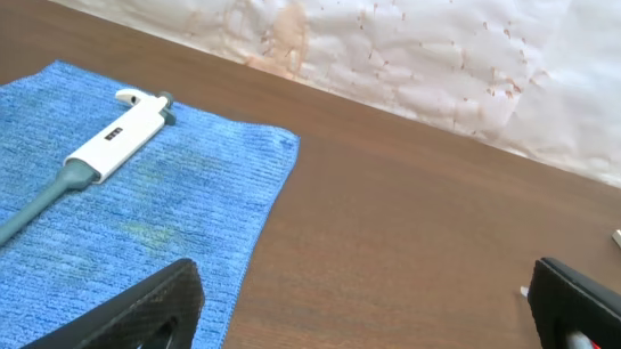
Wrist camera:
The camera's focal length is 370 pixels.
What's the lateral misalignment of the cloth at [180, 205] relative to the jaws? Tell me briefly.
Estimate: 16.1 centimetres left.

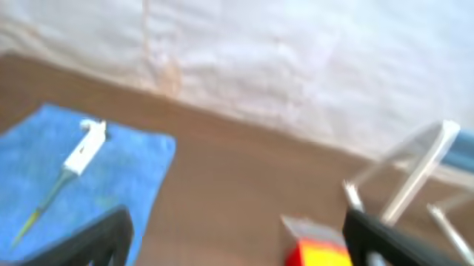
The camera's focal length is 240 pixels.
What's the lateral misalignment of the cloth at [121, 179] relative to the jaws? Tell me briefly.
Estimate: 22.3 centimetres left.

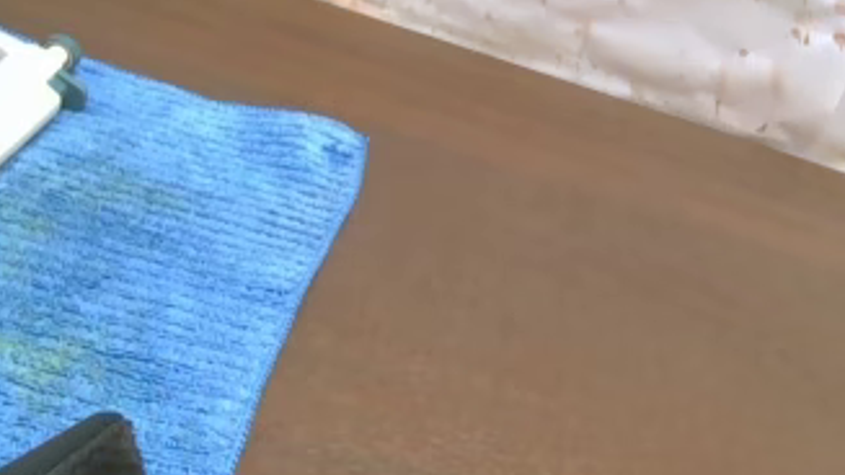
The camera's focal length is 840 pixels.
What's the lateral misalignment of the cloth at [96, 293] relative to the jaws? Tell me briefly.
Estimate: 16.1 centimetres left.

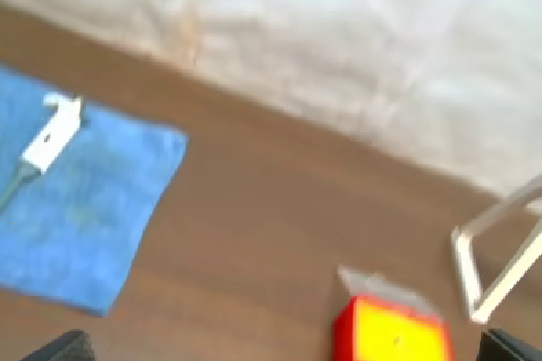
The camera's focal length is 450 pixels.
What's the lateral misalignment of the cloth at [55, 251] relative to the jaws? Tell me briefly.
Estimate: 25.3 centimetres left.

